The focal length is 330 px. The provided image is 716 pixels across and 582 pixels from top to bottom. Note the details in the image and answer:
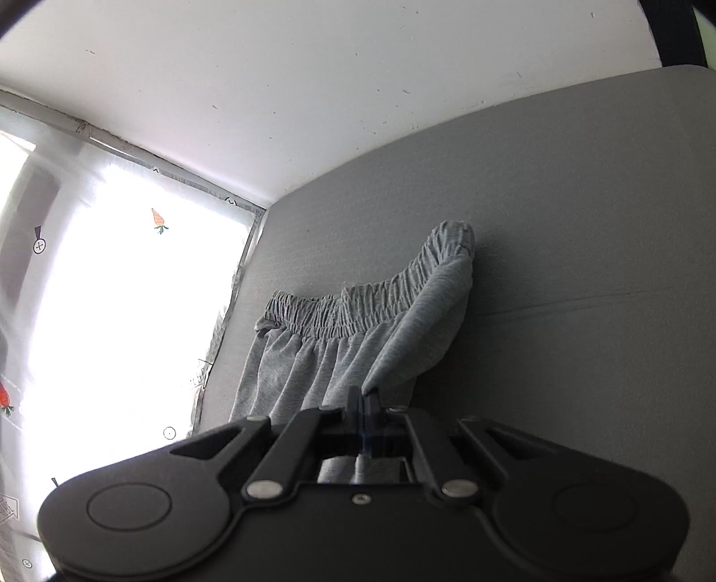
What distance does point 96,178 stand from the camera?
0.427 m

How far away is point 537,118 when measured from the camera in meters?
0.225

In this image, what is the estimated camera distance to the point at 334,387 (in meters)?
0.272

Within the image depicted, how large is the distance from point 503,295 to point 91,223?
2.111ft

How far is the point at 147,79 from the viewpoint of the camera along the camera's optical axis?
30.1 centimetres

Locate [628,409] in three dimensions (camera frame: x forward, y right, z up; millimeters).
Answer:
(128, 135, -50)

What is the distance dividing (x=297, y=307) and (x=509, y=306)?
0.235m

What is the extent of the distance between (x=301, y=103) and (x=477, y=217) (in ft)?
0.838

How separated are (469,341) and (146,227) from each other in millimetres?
588

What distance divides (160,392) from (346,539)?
670mm

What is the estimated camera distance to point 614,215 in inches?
6.36

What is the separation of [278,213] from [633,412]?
0.607 m

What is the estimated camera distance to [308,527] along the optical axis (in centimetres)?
4.7

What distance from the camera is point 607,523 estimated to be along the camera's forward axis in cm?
3.8

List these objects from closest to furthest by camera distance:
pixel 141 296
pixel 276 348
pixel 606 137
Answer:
pixel 606 137
pixel 276 348
pixel 141 296

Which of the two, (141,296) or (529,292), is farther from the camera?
(141,296)

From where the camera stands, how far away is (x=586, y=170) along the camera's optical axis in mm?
182

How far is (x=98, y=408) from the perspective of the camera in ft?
1.520

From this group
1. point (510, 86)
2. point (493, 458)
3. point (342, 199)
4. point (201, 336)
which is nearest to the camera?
point (493, 458)

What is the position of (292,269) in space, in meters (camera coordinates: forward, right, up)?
(0.467, -0.104, 0.062)

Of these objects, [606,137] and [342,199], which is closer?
[606,137]

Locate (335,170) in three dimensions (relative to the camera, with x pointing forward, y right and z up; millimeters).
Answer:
(468, -46, 211)

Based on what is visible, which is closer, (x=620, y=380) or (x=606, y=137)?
(x=620, y=380)
